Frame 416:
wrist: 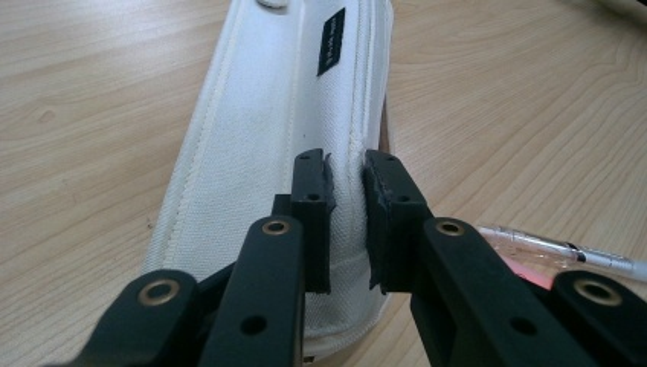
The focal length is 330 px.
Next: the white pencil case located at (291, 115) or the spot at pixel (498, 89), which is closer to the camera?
the white pencil case located at (291, 115)
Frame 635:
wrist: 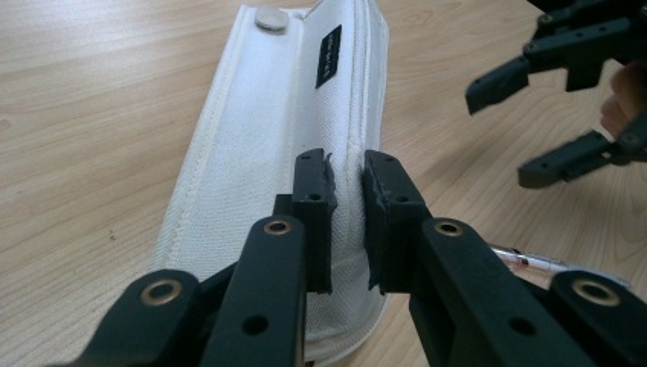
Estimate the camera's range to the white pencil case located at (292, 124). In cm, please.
roughly 20.6 cm
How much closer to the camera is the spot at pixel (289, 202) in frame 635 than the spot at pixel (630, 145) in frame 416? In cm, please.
17.2 cm
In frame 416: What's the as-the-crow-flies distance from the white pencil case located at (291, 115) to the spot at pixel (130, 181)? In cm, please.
roughly 9.3 cm
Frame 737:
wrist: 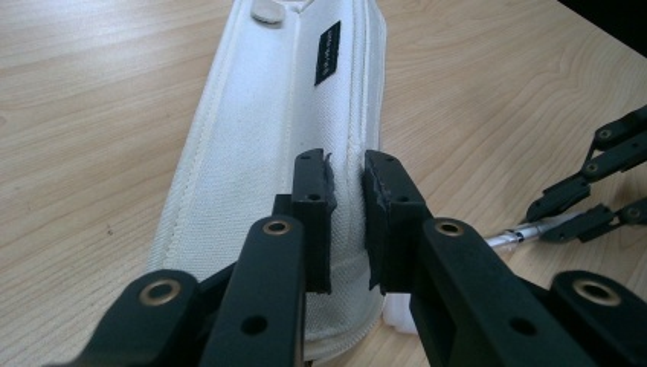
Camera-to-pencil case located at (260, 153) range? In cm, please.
roughly 19.1 cm
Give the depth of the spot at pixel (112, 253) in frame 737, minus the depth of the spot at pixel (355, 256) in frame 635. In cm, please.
4.8 cm
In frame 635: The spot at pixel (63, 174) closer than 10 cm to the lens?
no
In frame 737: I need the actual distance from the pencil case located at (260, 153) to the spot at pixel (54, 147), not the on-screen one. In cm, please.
roughly 10.9 cm
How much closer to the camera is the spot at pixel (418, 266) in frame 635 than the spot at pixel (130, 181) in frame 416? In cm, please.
9.1 cm
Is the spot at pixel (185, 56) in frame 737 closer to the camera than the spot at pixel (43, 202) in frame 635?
no
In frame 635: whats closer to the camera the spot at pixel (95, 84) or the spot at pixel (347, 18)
the spot at pixel (347, 18)
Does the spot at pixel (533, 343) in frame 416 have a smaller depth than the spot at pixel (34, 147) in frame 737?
yes
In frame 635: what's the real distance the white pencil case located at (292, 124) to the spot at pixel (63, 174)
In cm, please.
roughly 12.5 cm
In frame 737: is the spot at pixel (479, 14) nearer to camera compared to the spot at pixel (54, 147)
no
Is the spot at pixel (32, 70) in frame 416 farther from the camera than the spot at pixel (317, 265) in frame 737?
yes
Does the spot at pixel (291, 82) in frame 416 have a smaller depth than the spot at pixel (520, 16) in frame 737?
yes
